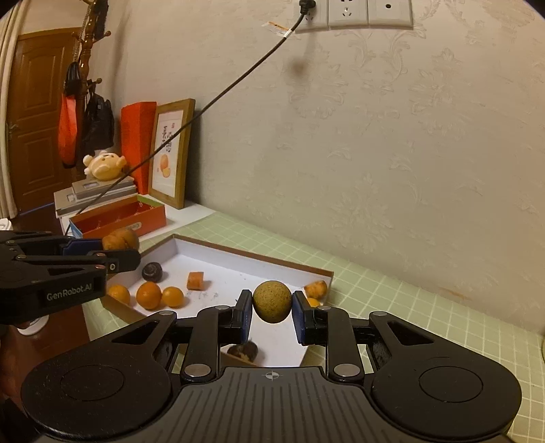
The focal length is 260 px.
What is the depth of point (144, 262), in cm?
43.2
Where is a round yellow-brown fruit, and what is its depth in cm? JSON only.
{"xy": [118, 291], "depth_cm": 34.0}
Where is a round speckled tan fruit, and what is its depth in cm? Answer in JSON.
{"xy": [271, 295], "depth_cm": 13.5}
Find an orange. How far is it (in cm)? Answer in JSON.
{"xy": [148, 294], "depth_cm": 34.5}
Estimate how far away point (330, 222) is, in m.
0.55
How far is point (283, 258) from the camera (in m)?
0.52
